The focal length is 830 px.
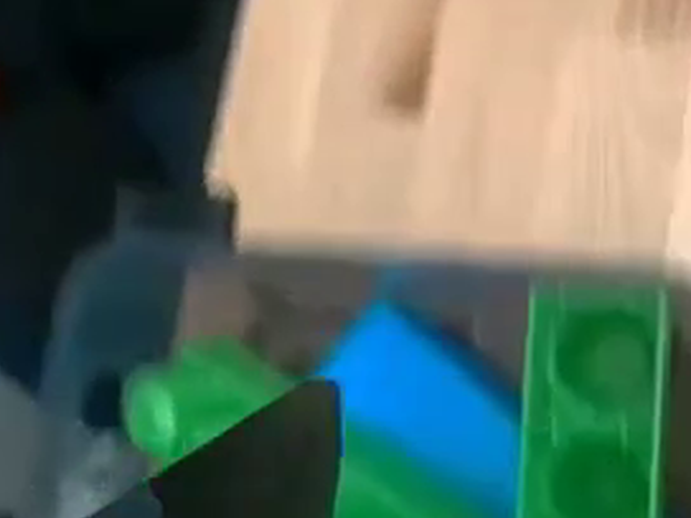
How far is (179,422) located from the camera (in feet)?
0.807

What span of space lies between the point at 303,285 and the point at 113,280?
0.079m

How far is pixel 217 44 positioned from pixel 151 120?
397 mm

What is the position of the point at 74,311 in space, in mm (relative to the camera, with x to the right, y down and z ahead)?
(-78, 15, 253)

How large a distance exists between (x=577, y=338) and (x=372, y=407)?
0.078 m

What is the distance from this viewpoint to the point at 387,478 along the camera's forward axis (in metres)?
0.225

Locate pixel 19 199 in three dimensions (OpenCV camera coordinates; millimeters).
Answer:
(-252, -46, 683)

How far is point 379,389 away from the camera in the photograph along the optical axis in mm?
247

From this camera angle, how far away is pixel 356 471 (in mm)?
225

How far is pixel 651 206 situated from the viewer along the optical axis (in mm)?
257

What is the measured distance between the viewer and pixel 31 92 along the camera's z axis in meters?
0.719

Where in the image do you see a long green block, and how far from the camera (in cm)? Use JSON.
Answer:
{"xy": [590, 493], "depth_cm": 18.5}

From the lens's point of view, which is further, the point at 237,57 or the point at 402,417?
the point at 237,57

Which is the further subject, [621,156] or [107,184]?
[107,184]

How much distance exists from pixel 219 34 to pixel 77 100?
40.6 centimetres

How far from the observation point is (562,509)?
18.7 centimetres

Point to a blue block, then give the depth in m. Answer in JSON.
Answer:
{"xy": [410, 397], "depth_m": 0.242}

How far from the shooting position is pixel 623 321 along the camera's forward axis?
0.187 m

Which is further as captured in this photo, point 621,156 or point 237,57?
point 237,57
